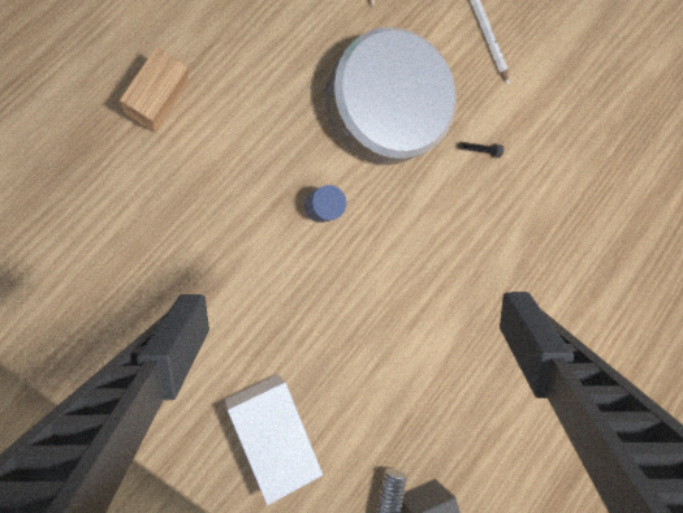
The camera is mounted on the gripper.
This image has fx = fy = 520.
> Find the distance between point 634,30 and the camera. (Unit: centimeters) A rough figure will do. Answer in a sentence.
The depth of point 634,30 is 43 cm.
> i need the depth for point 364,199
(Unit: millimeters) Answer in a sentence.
From the viewpoint of this photo, point 364,199 is 360 mm away.
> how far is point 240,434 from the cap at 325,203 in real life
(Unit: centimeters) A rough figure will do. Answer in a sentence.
In the real scene, the cap at 325,203 and point 240,434 are separated by 15 cm, point to point.
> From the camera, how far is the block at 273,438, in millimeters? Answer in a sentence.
The camera sees the block at 273,438 at a depth of 318 mm.
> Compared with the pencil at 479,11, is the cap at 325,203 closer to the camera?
yes
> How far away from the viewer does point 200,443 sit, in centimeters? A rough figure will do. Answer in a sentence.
Point 200,443 is at a depth of 33 cm.
